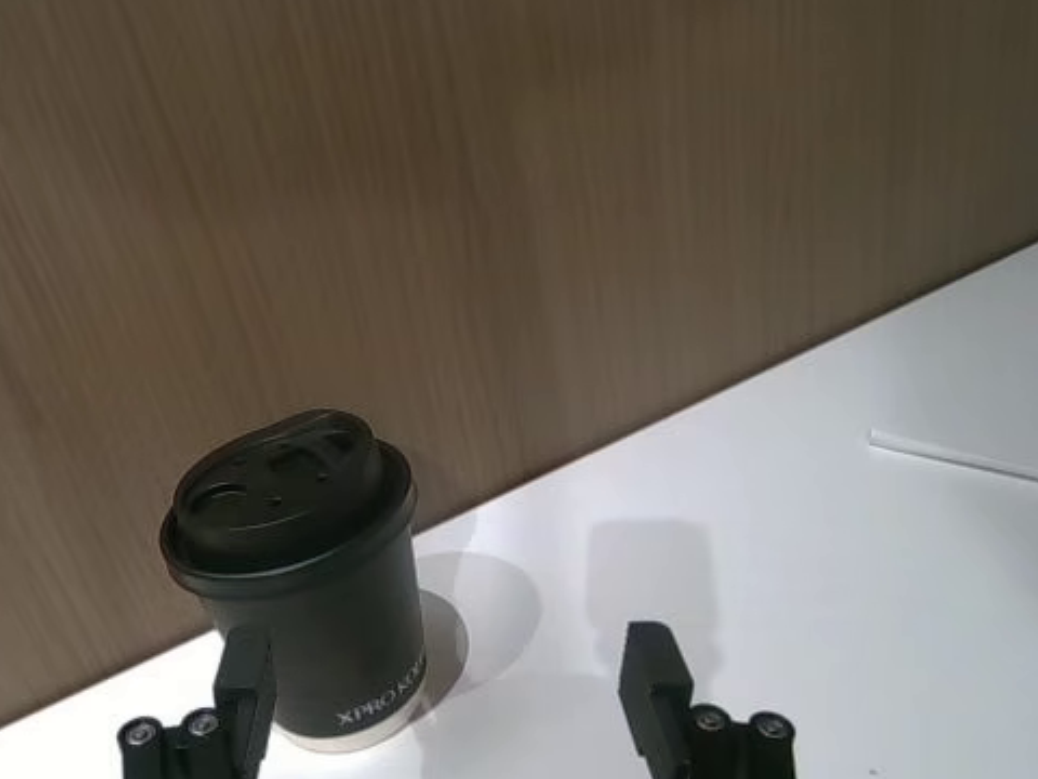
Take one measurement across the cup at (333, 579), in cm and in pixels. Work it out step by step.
Physical size ≈ 11.5 cm
Endpoints: (234, 441), (417, 696)
Size in pixels = √((417 - 234)² + (696 - 441)²) = 314 px
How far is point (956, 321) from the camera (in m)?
0.504
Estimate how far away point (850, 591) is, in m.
0.332
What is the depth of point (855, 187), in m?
0.481
